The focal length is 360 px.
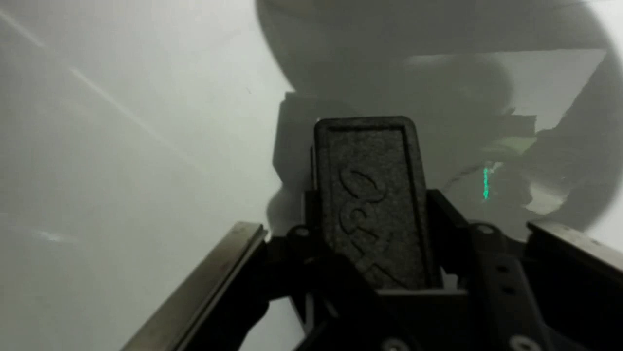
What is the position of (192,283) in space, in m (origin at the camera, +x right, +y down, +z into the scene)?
(-0.032, 0.029, 0.096)

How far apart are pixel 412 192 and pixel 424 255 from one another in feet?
0.087

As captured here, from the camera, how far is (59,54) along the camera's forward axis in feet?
0.915

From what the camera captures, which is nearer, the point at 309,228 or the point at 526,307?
the point at 526,307

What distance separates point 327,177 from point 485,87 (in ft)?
0.487

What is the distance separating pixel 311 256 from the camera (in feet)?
0.350

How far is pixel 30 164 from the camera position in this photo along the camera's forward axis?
0.840 feet

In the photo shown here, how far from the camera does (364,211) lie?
0.150 m

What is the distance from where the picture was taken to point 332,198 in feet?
0.500

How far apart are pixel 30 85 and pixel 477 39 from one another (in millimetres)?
329

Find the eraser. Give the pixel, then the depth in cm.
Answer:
(367, 161), 16.0 cm

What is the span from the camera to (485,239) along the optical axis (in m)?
0.120

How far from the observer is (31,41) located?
280 millimetres

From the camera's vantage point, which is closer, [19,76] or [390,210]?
[390,210]

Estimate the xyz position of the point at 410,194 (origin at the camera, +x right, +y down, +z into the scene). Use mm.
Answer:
(42, 8, 153)

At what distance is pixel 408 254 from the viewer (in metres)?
0.142

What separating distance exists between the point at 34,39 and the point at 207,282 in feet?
0.974
